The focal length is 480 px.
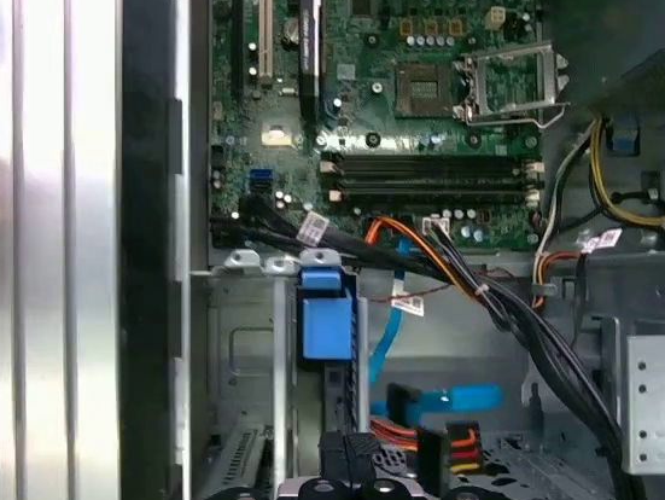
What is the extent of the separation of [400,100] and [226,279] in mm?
186

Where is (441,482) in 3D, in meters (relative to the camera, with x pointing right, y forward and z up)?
(0.041, 0.179, -0.088)

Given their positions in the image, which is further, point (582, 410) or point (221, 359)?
point (221, 359)

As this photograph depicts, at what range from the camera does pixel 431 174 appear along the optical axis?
0.348 metres

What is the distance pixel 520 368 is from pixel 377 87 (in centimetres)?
24.0

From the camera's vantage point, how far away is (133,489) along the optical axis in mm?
183

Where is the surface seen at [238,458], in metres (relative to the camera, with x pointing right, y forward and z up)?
(-0.058, 0.287, -0.128)

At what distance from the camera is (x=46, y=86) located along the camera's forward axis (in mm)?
366

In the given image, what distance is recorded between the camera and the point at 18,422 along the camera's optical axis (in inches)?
13.86

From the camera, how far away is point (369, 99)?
36.2cm

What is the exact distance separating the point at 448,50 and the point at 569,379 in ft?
0.814

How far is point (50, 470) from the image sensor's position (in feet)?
1.149

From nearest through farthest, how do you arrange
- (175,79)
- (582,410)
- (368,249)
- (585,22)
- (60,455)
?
(175,79)
(582,410)
(368,249)
(585,22)
(60,455)

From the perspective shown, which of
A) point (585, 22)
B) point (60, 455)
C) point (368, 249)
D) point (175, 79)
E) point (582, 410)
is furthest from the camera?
point (60, 455)

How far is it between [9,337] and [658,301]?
1.407 feet

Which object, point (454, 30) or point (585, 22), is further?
point (454, 30)

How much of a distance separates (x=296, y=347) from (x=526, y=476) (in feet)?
0.648

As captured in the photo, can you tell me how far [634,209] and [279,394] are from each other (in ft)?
1.045

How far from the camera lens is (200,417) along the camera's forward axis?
315 millimetres

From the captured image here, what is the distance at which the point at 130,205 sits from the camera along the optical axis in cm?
19.1

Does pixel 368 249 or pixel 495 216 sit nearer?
pixel 368 249

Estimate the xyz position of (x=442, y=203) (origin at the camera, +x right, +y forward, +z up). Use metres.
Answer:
(0.078, 0.349, 0.033)

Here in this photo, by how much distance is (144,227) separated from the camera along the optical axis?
0.191 meters
